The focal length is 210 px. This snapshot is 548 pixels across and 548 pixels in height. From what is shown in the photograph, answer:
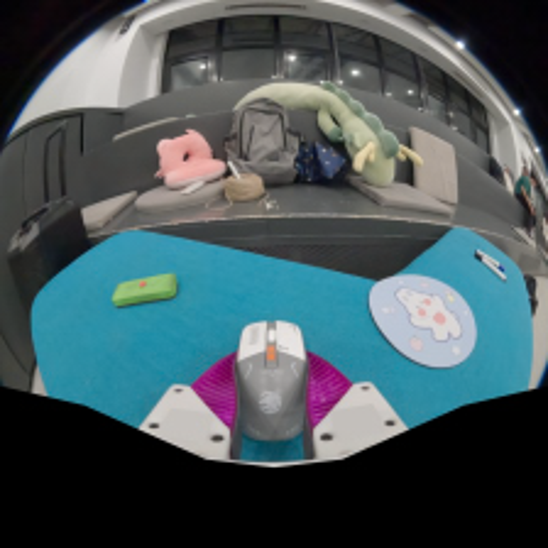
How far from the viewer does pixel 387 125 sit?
0.888m

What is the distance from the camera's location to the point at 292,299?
0.962 ft

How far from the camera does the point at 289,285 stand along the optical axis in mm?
324

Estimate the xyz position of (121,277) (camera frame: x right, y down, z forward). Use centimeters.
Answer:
(-29.6, 0.9, 33.6)

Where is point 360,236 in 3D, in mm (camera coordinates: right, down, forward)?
(273, -117, 632)

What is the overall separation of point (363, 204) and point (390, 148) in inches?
12.02

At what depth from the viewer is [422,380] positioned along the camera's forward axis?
0.170m

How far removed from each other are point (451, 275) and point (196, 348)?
0.483 meters

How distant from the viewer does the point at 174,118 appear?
0.859 metres

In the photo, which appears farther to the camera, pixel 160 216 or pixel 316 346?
pixel 160 216

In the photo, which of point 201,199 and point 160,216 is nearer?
point 160,216

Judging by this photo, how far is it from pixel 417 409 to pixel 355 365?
3.59 inches

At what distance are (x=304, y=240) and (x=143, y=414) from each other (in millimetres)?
581

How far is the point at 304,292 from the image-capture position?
308mm

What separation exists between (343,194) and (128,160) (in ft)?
3.810

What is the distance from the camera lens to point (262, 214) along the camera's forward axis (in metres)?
0.603

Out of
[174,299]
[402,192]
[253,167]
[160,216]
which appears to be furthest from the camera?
[402,192]

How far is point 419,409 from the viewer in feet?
0.463

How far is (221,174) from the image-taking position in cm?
86.7

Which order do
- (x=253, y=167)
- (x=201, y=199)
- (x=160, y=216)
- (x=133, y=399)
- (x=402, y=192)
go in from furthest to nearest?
1. (x=402, y=192)
2. (x=253, y=167)
3. (x=201, y=199)
4. (x=160, y=216)
5. (x=133, y=399)

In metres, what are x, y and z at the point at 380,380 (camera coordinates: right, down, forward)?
(0.110, 0.111, 0.182)

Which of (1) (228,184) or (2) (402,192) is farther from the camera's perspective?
(2) (402,192)

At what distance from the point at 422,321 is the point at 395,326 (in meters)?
0.048
